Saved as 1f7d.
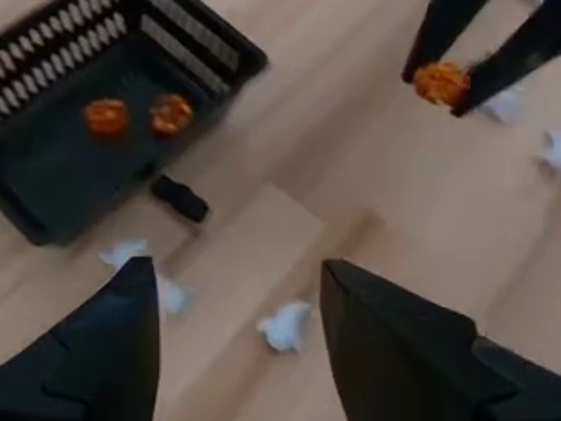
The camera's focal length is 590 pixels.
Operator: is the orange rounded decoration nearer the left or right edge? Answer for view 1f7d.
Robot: right
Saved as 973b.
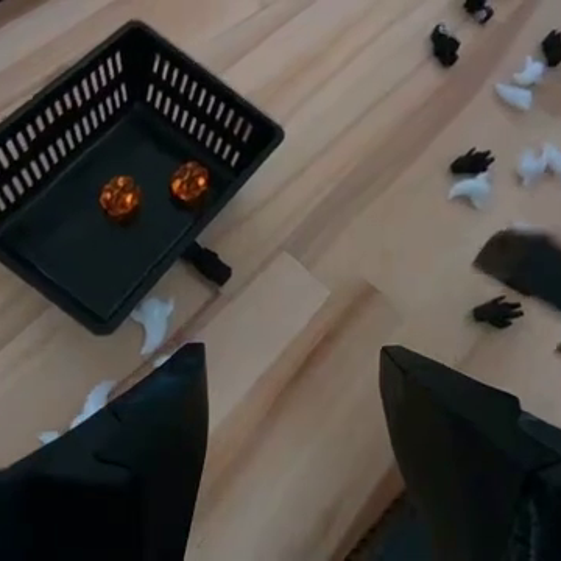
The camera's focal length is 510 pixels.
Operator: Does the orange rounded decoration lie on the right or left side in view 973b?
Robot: left
